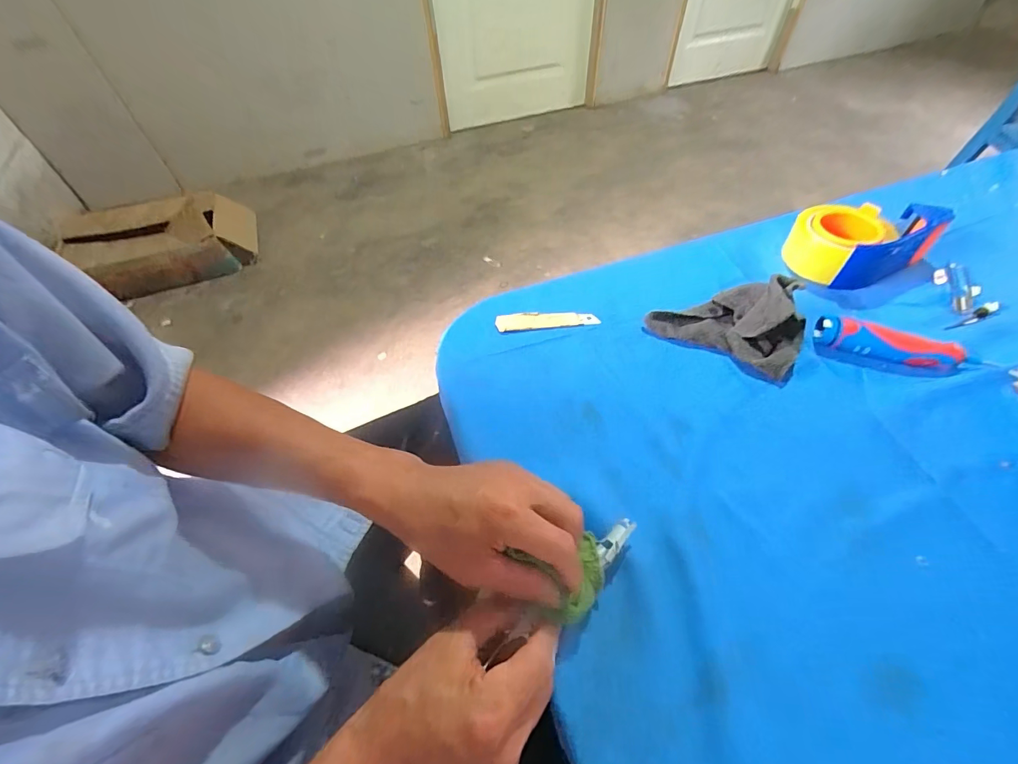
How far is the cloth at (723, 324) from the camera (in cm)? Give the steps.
Opposite edges: (644, 327), (805, 327)
Actual span parallel to the image plane: about 17.3 cm
Span in the image = 805 - 644 = 161 px
Focal length: about 430 px
Distance from the camera = focal length * actual span / span in the image = 430 * 17.3 / 161 = 46.2 cm
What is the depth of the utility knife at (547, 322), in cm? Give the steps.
Opposite edges: (494, 324), (596, 316)
Actual span parallel to the image plane: about 11.8 cm
Span in the image = sqrt((596 - 494)^2 + (324 - 316)^2) = 102 px
Distance from the camera = focal length * actual span / span in the image = 430 * 11.8 / 102 = 49.7 cm
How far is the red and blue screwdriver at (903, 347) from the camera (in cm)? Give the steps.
Opposite edges: (812, 329), (1017, 378)
Actual span parallel to the image plane: about 21.4 cm
Span in the image = sqrt((1017 - 812)^2 + (378 - 329)^2) = 211 px
Distance from the camera = focal length * actual span / span in the image = 430 * 21.4 / 211 = 43.6 cm
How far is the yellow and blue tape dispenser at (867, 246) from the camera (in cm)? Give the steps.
Opposite edges: (783, 243), (936, 242)
Actual span parallel to the image plane: about 18.9 cm
Span in the image = sqrt((936 - 783)^2 + (243 - 242)^2) = 153 px
Distance from the camera = focal length * actual span / span in the image = 430 * 18.9 / 153 = 53.1 cm
